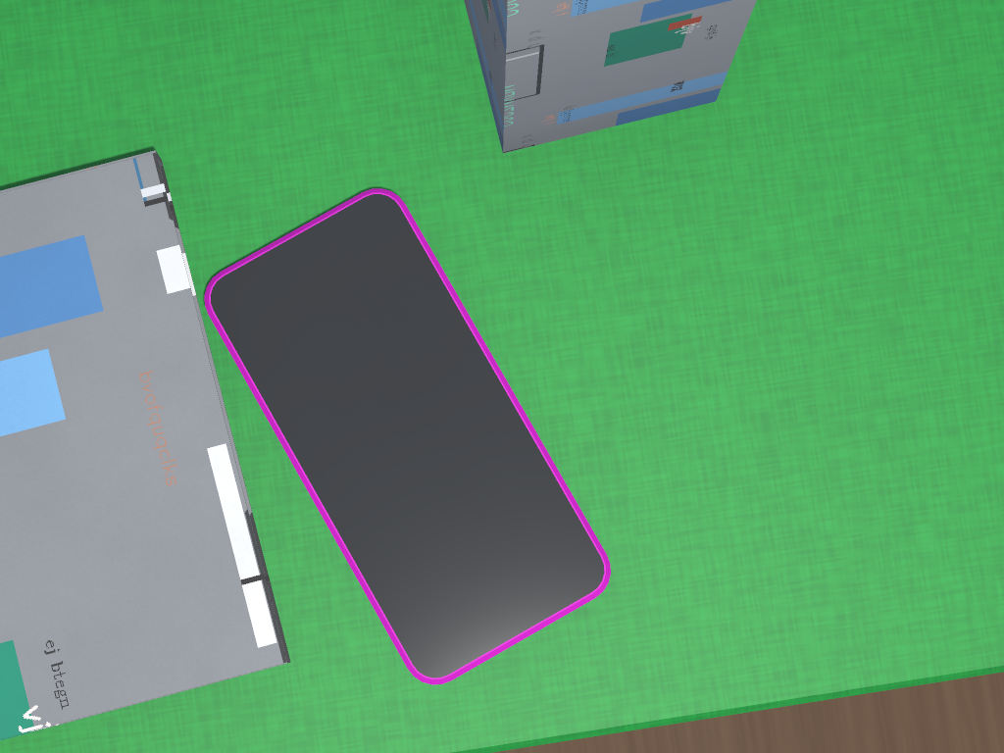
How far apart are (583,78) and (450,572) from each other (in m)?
0.156

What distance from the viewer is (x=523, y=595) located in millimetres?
738

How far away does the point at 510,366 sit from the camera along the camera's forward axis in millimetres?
755

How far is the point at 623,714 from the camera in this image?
2.436ft

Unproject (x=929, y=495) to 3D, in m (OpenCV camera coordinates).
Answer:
(0.131, 0.036, 0.751)

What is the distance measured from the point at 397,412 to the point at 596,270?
0.076 m

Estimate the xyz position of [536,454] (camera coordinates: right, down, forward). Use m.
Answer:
(0.011, 0.024, 0.743)

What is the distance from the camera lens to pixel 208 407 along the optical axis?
2.418 ft

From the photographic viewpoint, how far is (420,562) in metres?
0.739

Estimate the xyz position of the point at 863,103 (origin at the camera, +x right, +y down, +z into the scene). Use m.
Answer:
(0.112, -0.085, 0.765)

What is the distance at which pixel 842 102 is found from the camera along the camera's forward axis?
30.11 inches

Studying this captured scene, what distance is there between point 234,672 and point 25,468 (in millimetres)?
88

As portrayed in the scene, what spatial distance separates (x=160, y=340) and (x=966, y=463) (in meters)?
0.248

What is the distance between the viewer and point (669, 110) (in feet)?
2.491

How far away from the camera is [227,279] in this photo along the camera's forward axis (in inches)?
29.48

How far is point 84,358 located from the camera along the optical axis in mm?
738

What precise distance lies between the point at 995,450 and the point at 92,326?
0.909ft

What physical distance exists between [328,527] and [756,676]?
0.137 meters
